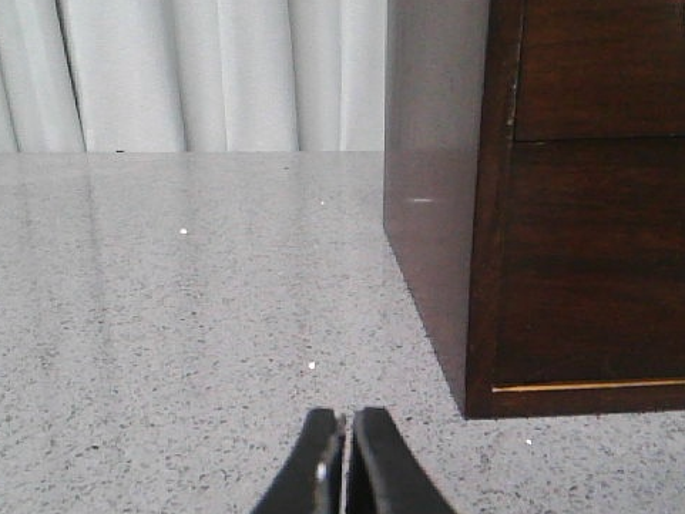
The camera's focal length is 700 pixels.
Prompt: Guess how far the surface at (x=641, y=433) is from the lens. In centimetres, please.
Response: Approx. 28.2 cm

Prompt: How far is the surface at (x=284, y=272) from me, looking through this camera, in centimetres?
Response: Approx. 44.2 cm

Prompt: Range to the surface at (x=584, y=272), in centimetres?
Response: Approx. 27.1 cm

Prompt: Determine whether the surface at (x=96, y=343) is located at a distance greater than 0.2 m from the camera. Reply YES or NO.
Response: YES

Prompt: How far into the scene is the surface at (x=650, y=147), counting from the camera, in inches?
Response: Approx. 10.0 in

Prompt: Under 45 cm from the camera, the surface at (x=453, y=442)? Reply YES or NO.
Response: YES

